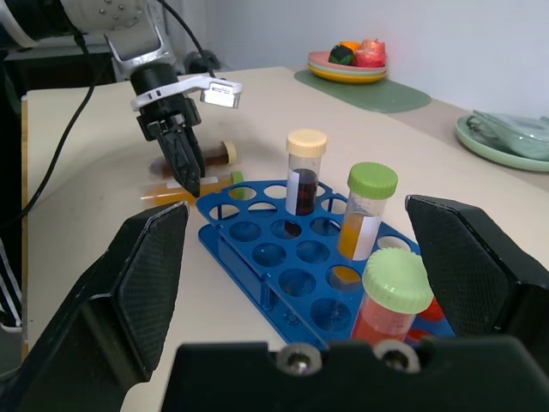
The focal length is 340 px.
Input: Quick one: depth of pixel (208, 156)? In mm, please. Tell me briefly.
Output: Roughly 445 mm.
Input: Quick one: depth of pixel (264, 327)? In mm, please. Tell me briefly.
Output: Roughly 267 mm.
Input: Quick one: depth of pixel (130, 312)? In mm, please. Tell me briefly.
Output: Roughly 64 mm.
Input: Quick one: depth of pixel (106, 191)? In mm, please. Tell me briefly.
Output: Roughly 399 mm.
Input: Quick one: depth of pixel (353, 104)? In mm, please. Tell me briefly.
Output: Roughly 697 mm.
Input: Quick one: depth of pixel (304, 282)? In mm, please. Tell me briefly.
Output: Roughly 258 mm.
